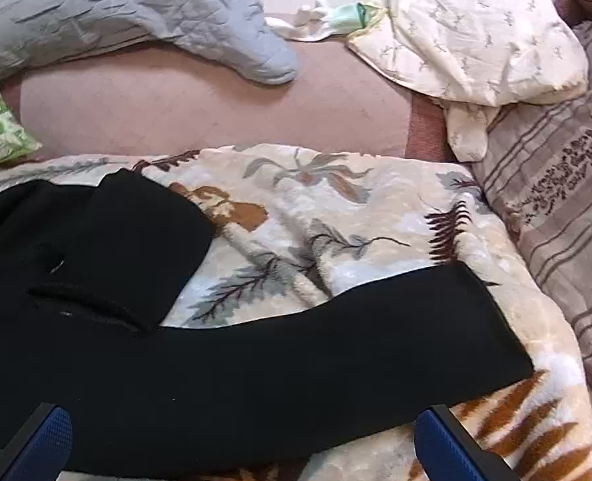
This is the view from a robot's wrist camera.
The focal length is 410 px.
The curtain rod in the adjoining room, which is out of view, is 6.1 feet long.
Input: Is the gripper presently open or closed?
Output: The gripper is open.
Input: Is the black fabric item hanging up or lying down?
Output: Lying down
Input: Find the distance between the point at (x=270, y=174) and the point at (x=409, y=281). Answer in cm.
Output: 25.3 cm
Input: Ranking the spot seen at (x=126, y=349) and the spot seen at (x=479, y=36) by distance from the camera, which comes out farther?
Output: The spot seen at (x=479, y=36)
Input: please estimate depth for the point at (x=409, y=281)
Answer in cm.
Output: 23.6 cm
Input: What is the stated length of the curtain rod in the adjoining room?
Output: 6.1 feet
Input: How far is it from the spot seen at (x=479, y=36) over to the spot seen at (x=126, y=349) (cm)?
Output: 57.7 cm
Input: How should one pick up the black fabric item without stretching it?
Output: Grasp an edge and lift gently.
